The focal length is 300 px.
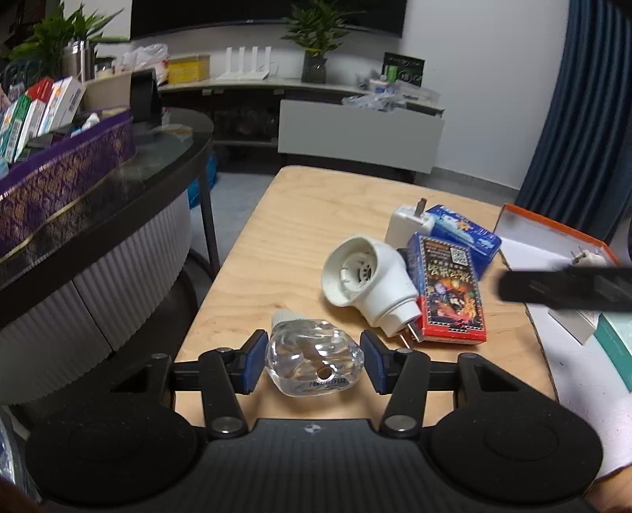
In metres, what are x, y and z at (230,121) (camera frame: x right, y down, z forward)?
(-0.364, -0.643, 1.133)

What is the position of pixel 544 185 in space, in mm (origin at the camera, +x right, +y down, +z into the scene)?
(1178, -429, 1124)

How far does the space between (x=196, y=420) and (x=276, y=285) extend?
0.422ft

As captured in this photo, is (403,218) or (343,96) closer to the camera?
(403,218)

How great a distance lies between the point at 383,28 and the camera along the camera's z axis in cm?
98.8

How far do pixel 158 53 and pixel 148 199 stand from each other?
1.310 meters

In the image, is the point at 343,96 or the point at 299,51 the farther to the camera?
the point at 299,51

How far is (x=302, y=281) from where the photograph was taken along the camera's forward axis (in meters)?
0.252

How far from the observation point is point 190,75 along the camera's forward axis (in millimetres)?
1057

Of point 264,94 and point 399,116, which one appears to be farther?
point 264,94

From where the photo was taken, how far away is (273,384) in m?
0.176

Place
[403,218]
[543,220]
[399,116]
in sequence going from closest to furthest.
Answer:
[403,218]
[543,220]
[399,116]

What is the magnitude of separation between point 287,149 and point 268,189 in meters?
0.757

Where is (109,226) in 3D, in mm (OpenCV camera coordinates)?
(-172, -36, 203)

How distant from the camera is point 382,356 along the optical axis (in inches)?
4.37

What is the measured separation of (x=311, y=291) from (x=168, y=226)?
0.866 feet

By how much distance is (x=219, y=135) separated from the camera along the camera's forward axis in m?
1.161

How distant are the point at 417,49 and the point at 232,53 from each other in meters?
0.905

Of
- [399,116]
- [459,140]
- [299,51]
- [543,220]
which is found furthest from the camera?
[459,140]

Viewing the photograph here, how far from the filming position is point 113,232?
0.209 m

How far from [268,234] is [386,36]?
138.3 centimetres

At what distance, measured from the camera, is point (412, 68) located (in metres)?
1.080

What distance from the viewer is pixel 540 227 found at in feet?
1.057
